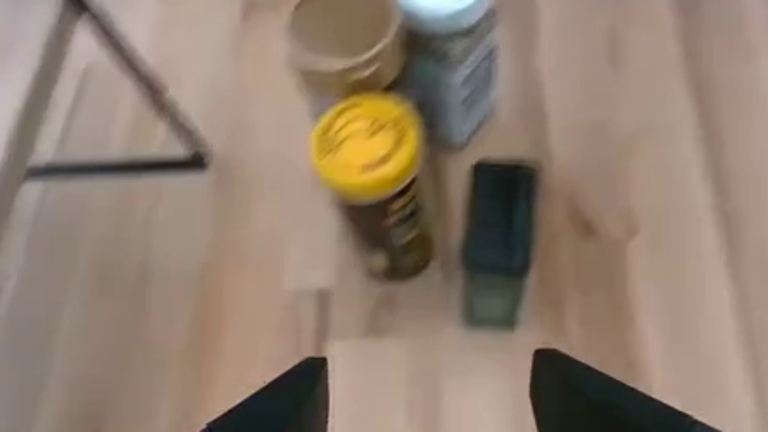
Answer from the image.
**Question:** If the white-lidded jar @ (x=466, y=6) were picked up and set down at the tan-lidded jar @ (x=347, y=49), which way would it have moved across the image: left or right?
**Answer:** left

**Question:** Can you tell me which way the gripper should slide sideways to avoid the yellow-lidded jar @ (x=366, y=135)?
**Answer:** right

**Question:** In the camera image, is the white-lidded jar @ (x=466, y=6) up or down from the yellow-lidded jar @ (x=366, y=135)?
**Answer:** up

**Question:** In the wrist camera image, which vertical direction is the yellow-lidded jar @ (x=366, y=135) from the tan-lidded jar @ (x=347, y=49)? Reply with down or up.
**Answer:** down

